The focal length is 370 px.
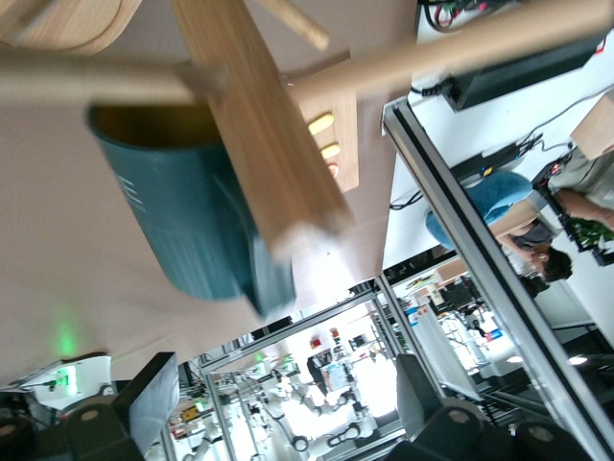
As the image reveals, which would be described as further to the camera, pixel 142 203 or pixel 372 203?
pixel 372 203

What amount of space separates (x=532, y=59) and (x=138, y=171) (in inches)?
23.98

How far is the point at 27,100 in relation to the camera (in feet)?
1.108

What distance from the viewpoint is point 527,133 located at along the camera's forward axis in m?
0.954

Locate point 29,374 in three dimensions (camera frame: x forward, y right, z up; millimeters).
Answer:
(997, -759, -376)

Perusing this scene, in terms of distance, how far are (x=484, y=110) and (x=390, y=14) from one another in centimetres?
40.7

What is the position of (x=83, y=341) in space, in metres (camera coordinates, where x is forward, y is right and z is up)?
(0.948, -0.581, -0.274)

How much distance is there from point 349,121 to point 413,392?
47.8 centimetres

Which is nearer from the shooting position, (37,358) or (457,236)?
(457,236)

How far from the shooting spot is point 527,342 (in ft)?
1.476

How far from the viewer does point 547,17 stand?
3.86 inches

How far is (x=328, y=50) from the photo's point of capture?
0.432m

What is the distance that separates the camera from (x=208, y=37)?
0.116 meters

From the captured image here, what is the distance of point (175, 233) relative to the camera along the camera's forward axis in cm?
13.7

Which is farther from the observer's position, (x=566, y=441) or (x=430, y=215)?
(x=430, y=215)

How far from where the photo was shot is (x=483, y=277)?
0.480 metres

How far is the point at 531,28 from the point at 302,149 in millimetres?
70

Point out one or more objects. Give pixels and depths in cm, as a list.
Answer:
- thin peg [96, 84]: 7.9 cm
- cup [177, 226]: 13.4 cm
